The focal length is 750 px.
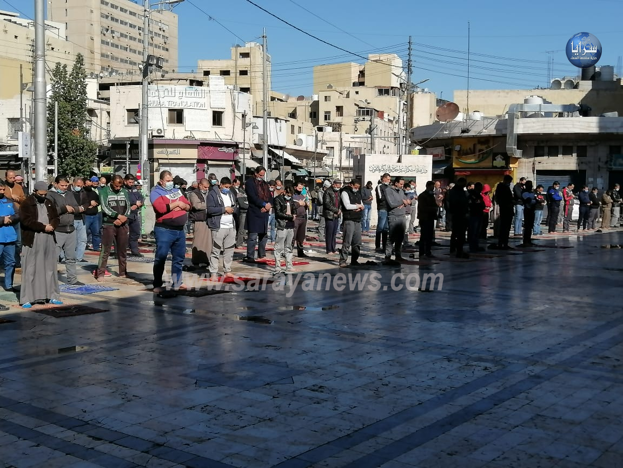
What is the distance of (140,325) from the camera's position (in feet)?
29.1

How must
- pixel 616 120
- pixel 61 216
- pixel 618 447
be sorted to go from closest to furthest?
pixel 618 447 → pixel 61 216 → pixel 616 120

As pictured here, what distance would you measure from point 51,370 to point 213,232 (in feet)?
19.9

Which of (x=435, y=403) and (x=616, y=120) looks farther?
(x=616, y=120)

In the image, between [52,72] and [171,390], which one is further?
[52,72]

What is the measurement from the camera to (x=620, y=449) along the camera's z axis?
4781 mm

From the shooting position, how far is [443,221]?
2917 centimetres

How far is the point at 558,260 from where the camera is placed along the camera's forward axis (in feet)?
56.4

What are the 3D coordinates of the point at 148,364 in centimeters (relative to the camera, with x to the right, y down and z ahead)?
(-152, 122, 698)

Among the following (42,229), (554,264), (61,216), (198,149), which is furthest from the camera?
(198,149)

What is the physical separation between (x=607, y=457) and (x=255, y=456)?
218cm

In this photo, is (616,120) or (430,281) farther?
(616,120)

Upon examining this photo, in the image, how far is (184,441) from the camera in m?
4.86

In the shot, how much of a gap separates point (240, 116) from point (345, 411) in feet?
155

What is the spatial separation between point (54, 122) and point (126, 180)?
1424 inches

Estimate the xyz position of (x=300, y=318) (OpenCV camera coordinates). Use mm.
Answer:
(-139, 1062, 9359)

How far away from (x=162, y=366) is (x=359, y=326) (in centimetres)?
282

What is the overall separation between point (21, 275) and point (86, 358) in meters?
3.19

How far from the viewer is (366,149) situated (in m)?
79.8

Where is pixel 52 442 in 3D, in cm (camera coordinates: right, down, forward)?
(-168, 135, 484)

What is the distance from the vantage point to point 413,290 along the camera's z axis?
1206 centimetres

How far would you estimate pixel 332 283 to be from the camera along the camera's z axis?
12.7m

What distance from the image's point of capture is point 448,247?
20.2 m
